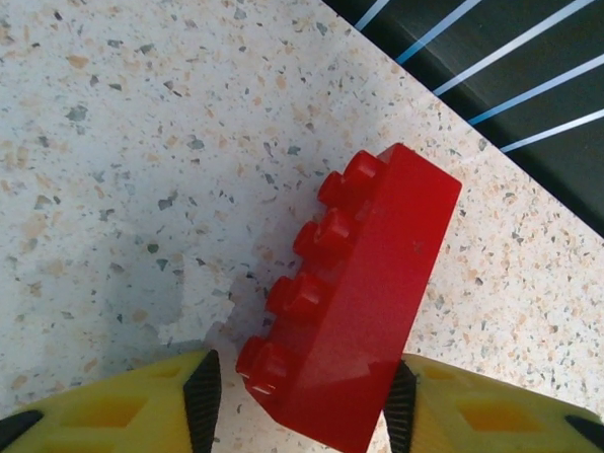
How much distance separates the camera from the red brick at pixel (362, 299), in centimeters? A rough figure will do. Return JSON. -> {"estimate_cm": 8}
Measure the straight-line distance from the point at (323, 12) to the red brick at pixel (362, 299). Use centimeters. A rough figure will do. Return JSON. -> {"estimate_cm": 9}
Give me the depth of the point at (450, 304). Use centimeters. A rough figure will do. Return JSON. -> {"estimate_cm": 13}
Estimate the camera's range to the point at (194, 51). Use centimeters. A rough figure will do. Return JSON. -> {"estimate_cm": 10}
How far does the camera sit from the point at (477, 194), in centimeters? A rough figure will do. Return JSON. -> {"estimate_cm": 14}
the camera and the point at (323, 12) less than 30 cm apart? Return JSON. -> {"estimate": true}
